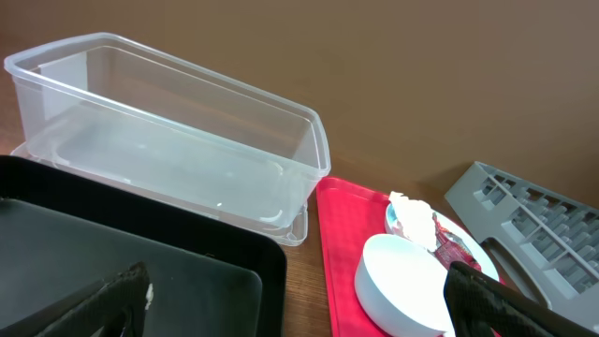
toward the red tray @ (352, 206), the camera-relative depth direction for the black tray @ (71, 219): farther
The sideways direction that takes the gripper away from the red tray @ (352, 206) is left.
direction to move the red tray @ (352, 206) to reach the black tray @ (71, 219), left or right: left
